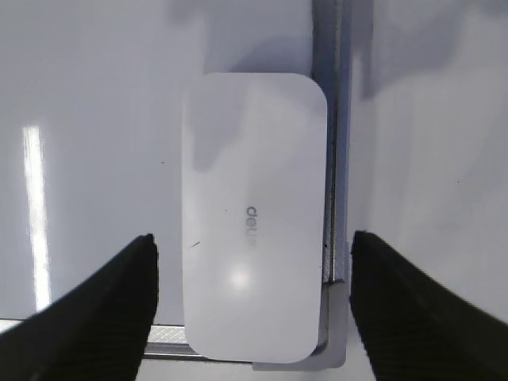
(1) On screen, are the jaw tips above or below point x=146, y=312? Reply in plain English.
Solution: In the 2D image, the jaw tips are above point x=146, y=312.
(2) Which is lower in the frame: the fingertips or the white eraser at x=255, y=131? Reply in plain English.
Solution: In the frame, the fingertips appear lower than the white eraser at x=255, y=131.
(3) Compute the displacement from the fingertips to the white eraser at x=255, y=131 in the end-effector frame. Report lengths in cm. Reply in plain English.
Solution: 0.3cm to the right, 2.1cm up and 6.3cm forward.
